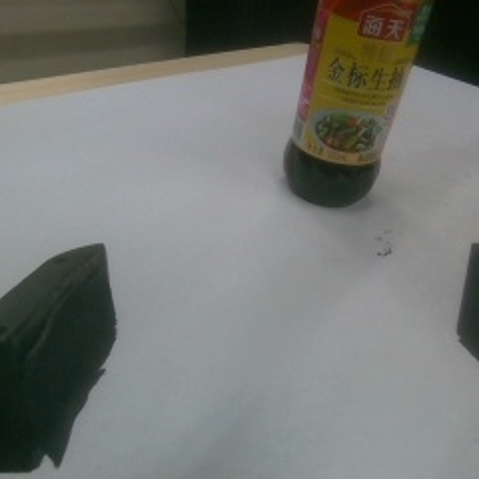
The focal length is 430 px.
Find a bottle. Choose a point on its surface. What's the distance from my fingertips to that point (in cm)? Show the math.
Where the fingertips would meet: at (280, 268), depth: about 11.4 cm
Bottle: at (368, 30), depth: about 22.3 cm
Forward = object depth - fingertip depth = 22.3 - 11.4 = 10.9 cm
Right of the fingertips: about 5.5 cm
Down from the fingertips: about -11.5 cm
Straight-line distance = sqrt(forward^2 + right^2 + down^2) = sqrt(10.9^2 + 5.5^2 + (-11.5)^2) = 16.8 cm
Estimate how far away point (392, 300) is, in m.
0.230
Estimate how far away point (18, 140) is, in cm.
31.7
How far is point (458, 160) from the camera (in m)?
0.383
